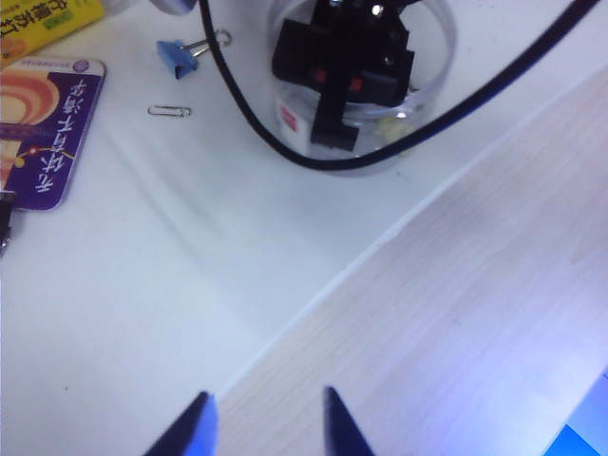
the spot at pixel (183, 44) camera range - 30.0 cm.
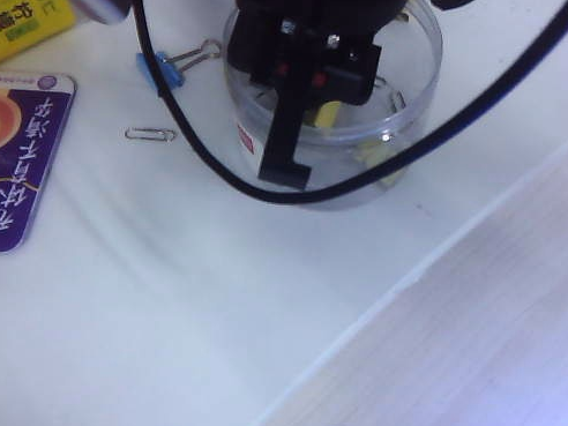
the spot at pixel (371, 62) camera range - 20.2 cm.
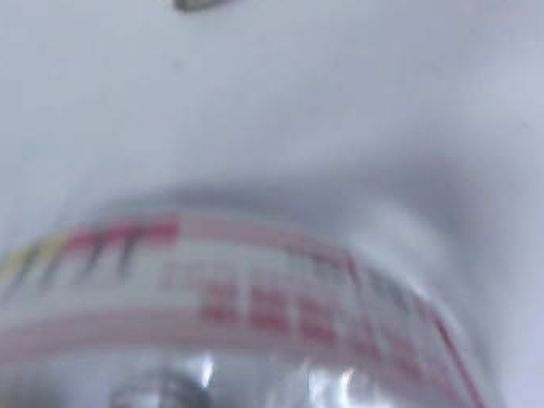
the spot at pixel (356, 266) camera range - 10.4 cm.
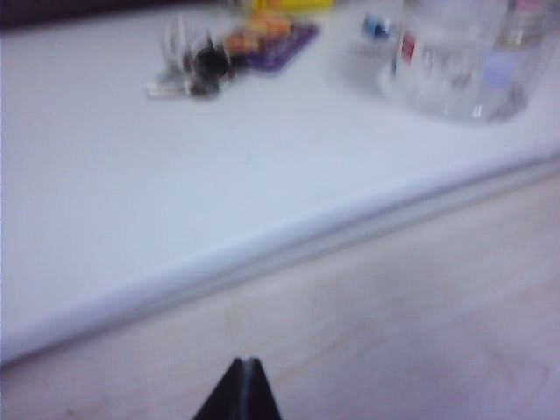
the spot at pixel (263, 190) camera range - 21.8 cm.
